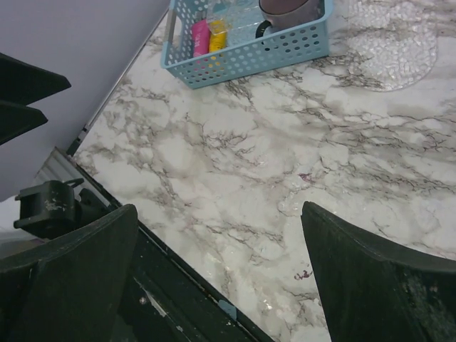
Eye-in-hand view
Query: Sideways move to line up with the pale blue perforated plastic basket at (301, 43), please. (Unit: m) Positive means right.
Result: 0.117
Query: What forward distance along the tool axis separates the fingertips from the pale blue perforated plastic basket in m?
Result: 0.345
